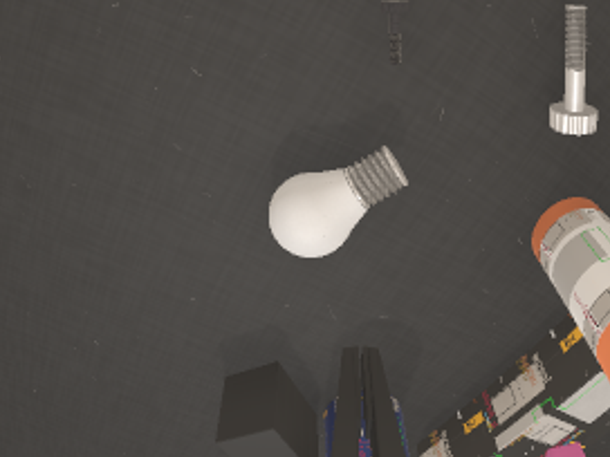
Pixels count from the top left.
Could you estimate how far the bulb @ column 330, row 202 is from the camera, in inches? 10.2 in
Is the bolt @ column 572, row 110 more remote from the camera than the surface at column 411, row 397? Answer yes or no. no
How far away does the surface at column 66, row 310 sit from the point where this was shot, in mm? 351 mm
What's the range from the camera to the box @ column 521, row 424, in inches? 13.2 in
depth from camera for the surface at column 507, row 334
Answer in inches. 14.2 in
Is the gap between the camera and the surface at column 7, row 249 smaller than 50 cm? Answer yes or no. yes
